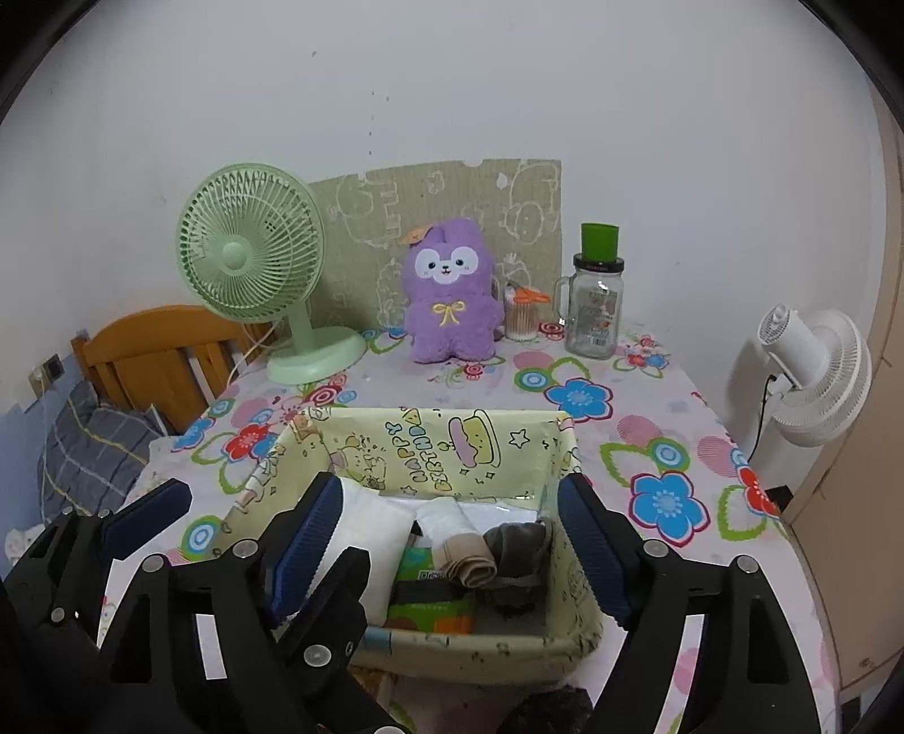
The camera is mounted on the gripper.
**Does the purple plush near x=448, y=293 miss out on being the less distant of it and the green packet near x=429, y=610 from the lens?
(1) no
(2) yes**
2

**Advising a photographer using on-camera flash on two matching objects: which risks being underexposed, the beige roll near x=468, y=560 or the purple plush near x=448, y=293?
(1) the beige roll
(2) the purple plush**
2

